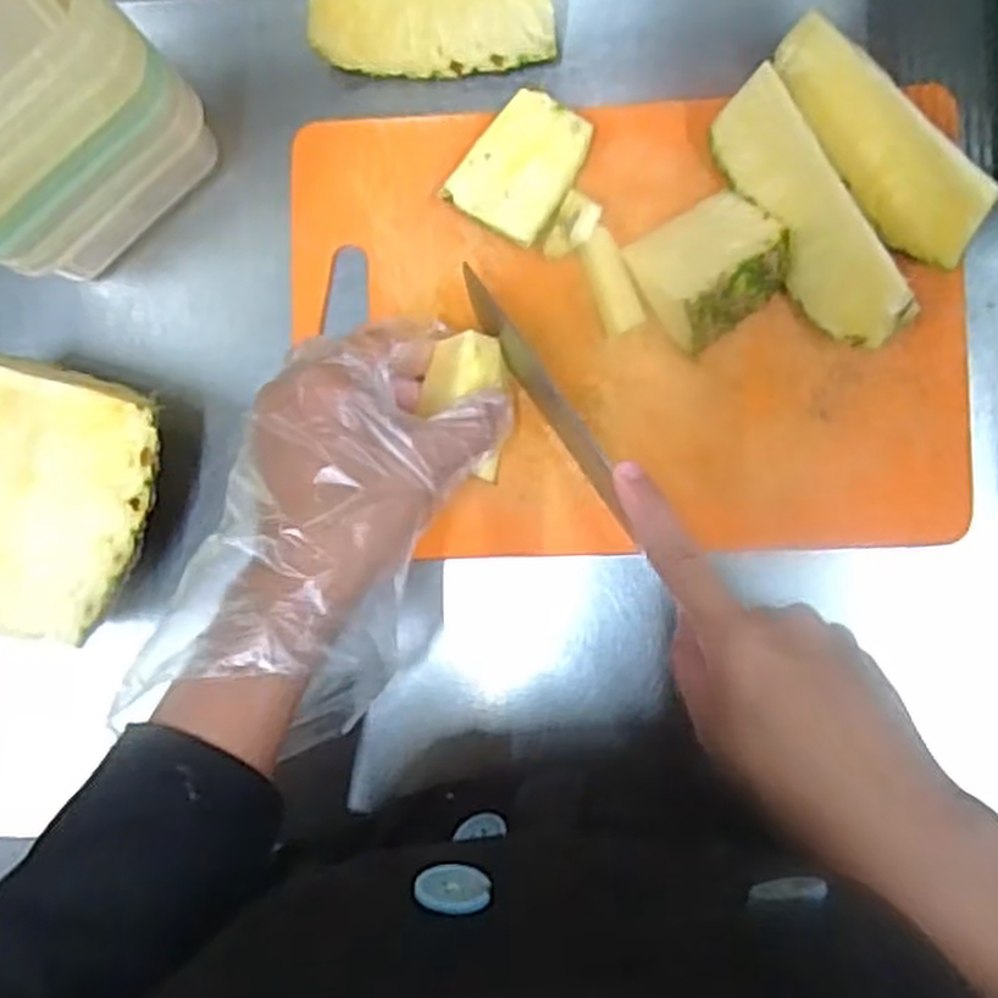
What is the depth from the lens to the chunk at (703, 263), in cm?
39.6
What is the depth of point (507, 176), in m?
0.408
